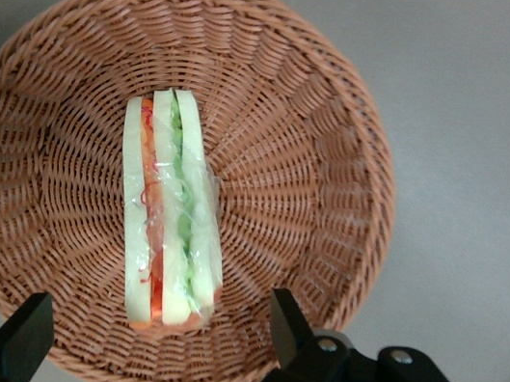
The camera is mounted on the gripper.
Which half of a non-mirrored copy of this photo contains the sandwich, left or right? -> Left
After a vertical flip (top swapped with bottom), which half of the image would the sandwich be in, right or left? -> Left
